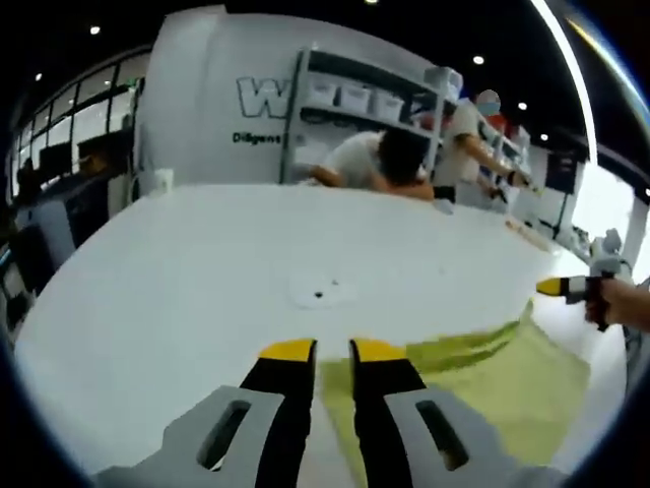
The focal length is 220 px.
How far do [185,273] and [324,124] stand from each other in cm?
241.2

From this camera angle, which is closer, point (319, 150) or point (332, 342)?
point (332, 342)

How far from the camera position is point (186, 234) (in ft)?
1.124

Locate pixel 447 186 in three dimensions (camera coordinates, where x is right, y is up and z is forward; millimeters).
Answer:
(728, 365, 1173)

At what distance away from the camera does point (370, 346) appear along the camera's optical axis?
97 mm

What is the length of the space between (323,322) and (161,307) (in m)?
0.190

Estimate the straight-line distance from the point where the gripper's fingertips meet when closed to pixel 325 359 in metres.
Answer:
0.076

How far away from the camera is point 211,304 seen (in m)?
0.212

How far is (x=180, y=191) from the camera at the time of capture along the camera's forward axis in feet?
1.942

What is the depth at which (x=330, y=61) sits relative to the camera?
1537mm

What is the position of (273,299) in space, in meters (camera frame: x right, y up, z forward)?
(-0.066, -0.063, 0.241)

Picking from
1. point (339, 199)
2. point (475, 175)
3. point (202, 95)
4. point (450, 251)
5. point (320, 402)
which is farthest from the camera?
point (202, 95)

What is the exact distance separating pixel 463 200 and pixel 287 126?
1.938 meters

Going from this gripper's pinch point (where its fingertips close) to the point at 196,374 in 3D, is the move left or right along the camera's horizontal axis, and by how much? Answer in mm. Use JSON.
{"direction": "left", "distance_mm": 111}

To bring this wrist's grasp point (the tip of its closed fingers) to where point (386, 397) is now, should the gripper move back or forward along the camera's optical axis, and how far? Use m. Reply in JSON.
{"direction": "back", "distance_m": 0.066}

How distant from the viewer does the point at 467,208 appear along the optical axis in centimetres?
106.3

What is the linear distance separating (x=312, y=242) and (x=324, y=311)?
17.3 cm

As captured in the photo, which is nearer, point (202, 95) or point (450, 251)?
point (450, 251)

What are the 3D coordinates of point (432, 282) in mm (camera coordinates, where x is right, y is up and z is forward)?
(166, -60, 323)

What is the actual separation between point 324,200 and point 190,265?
0.460m

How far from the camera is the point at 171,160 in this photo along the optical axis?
162.3 cm

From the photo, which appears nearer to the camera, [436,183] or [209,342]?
[209,342]

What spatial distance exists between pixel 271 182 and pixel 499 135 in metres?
3.514

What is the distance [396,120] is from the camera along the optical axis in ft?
6.076

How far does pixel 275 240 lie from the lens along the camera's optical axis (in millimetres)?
376

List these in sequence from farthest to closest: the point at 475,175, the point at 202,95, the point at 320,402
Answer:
the point at 202,95 > the point at 475,175 > the point at 320,402

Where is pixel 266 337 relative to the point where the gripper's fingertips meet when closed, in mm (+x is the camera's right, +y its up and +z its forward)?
(-60, -39, 67)
